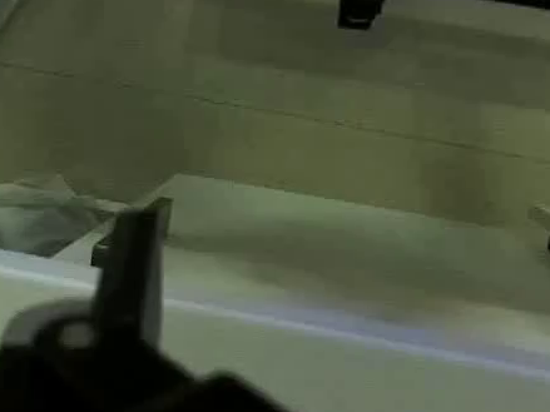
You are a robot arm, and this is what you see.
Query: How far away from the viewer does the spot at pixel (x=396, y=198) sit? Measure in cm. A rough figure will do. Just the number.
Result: 134
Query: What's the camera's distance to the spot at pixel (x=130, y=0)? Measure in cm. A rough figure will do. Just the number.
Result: 132
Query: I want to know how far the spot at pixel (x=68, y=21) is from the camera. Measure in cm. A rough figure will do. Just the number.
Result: 134
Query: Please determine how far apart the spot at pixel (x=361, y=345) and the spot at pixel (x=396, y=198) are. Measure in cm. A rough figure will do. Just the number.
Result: 93
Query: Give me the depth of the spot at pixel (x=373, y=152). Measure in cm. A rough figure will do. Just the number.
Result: 133
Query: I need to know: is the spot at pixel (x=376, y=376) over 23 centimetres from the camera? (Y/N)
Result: Y.
